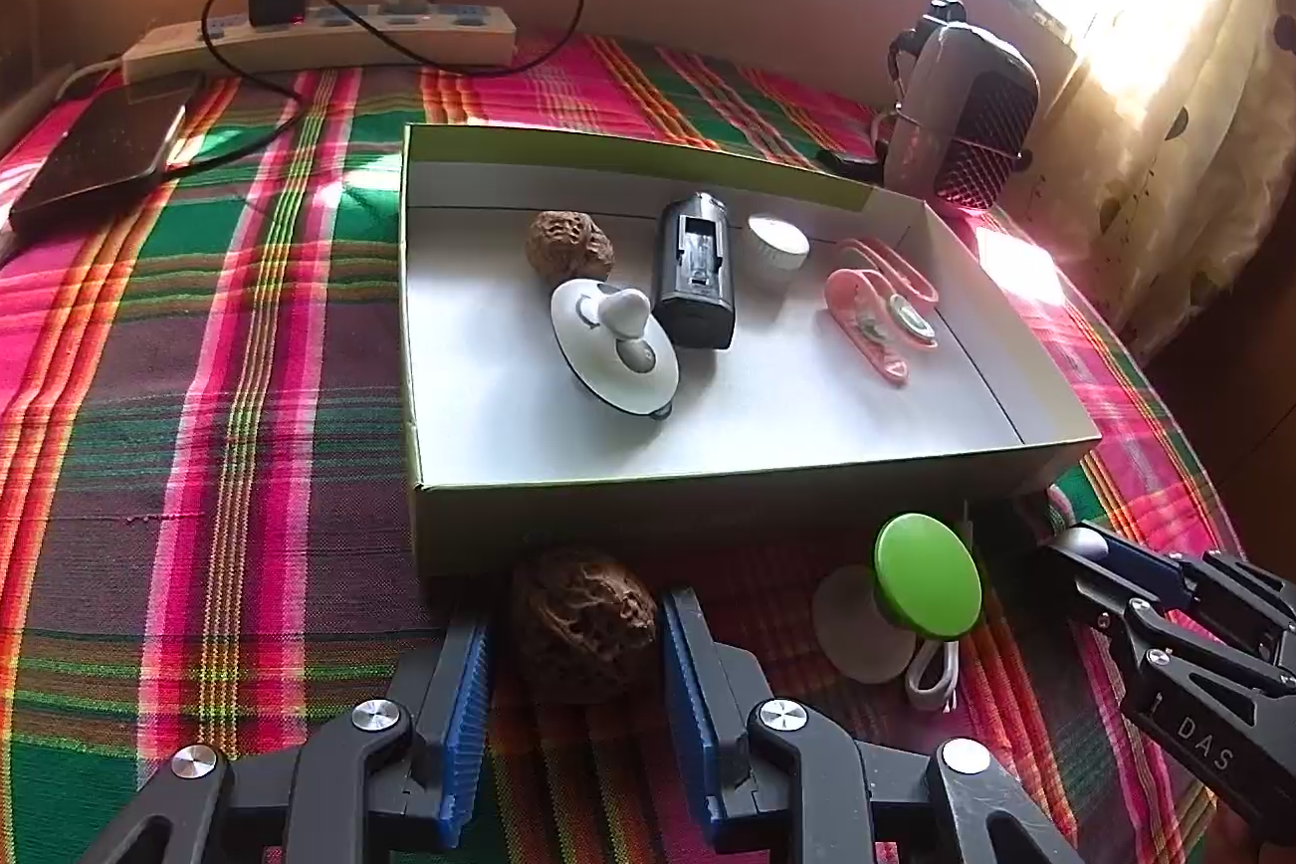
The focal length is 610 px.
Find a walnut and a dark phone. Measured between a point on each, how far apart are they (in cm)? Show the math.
Walnut: pixel (566, 244), depth ≈ 17.7 cm
Dark phone: pixel (113, 154), depth ≈ 19.1 cm
Gap in the image plane ≈ 21.1 cm
Depth gap = 19.1 − 17.7 = 1.4 cm
Straight-line distance = √(gap in the image plane² + depth gap²) = √(21.1² + 1.4²) = 21.1 cm
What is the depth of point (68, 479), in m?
0.121
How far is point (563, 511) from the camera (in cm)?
11.6
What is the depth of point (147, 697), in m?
0.098
